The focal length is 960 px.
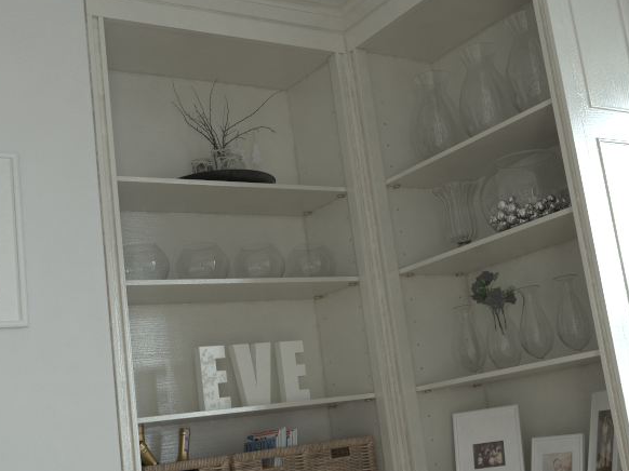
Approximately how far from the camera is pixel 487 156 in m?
3.21

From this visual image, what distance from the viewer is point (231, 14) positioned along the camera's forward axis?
10.8ft

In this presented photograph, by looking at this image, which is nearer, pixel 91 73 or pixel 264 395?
pixel 91 73

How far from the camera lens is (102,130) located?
293cm

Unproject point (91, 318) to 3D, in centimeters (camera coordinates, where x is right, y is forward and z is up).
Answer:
(-63, 276, -23)

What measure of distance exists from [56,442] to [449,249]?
1.57 metres

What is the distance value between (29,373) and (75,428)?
0.19m

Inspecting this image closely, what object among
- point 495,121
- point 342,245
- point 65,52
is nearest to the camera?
point 65,52

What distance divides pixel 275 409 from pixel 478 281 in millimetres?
799

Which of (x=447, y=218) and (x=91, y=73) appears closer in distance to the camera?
(x=91, y=73)

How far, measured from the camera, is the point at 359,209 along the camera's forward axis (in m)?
3.38

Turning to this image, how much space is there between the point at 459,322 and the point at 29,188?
148 centimetres

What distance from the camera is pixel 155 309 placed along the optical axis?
3.29 meters

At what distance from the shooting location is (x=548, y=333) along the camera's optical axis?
298cm

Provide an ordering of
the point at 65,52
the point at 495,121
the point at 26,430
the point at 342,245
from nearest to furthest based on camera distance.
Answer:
the point at 26,430
the point at 65,52
the point at 495,121
the point at 342,245

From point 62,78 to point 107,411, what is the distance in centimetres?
99

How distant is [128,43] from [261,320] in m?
1.07

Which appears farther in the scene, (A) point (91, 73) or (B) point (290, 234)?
(B) point (290, 234)

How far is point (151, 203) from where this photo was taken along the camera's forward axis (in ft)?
10.7

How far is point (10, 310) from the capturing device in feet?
8.64

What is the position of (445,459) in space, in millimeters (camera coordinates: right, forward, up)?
(450, 3268, -768)

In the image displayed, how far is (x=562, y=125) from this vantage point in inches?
104

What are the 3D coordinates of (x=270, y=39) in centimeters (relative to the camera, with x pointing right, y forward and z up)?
(-15, 336, 69)
